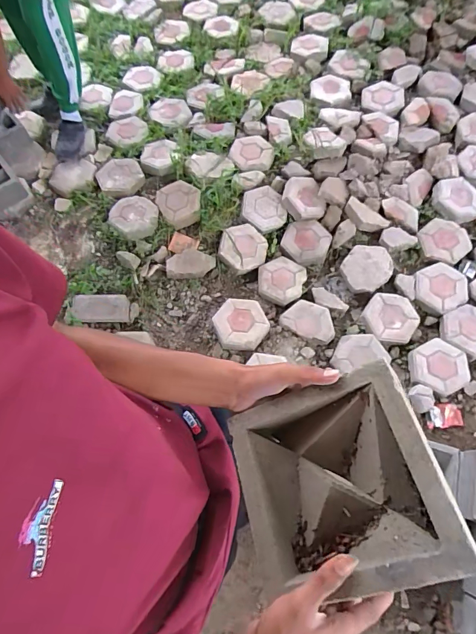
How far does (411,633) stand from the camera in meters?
1.198

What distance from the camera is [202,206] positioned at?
5.425 feet

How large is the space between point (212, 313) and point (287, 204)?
58.1cm

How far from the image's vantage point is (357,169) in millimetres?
1733

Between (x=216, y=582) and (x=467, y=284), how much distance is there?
4.956ft

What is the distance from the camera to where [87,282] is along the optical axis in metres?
1.509

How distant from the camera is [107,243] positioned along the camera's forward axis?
5.237ft

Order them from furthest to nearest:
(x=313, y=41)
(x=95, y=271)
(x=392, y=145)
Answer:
1. (x=313, y=41)
2. (x=392, y=145)
3. (x=95, y=271)

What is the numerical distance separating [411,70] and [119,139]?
152.4cm

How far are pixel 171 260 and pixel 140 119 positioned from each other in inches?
30.94

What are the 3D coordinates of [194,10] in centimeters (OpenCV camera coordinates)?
(-23.5, -166.8, 209.8)

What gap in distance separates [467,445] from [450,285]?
61.8 cm

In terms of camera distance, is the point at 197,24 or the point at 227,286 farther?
the point at 197,24

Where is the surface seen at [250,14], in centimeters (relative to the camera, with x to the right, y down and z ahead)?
(7.0, -170.2, 217.0)

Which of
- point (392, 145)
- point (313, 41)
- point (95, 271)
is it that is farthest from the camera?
point (313, 41)

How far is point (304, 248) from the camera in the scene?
5.378 ft

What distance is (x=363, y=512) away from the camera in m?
0.400

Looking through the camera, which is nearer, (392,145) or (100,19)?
(392,145)

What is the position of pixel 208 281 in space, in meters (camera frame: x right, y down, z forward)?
(-0.121, -0.146, 1.596)

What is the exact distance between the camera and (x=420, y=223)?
5.577 feet

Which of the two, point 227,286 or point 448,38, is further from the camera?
point 448,38

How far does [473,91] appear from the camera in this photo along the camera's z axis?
194.6 centimetres

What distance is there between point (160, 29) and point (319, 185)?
1.272m
